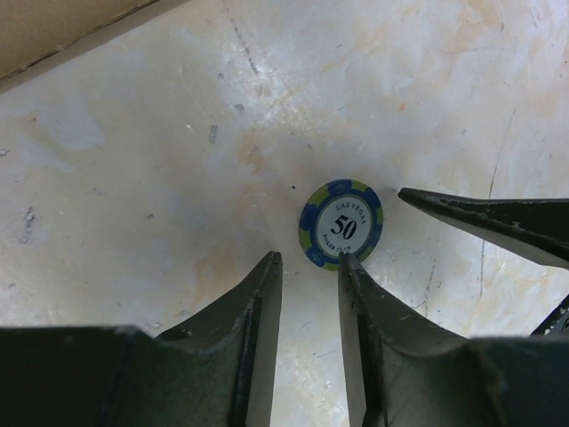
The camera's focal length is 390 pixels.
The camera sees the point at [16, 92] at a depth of 11 cm.
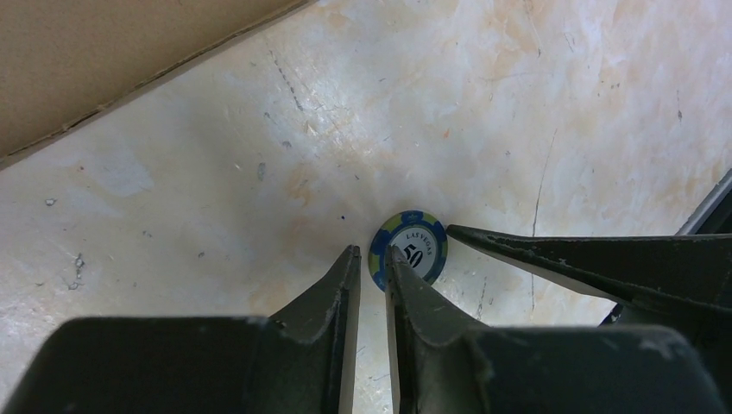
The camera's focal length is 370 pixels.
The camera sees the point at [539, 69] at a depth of 18 cm.
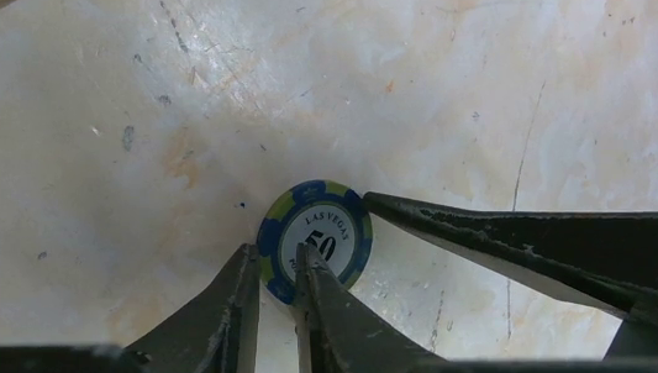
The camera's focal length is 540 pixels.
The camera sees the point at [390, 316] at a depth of 19 cm.
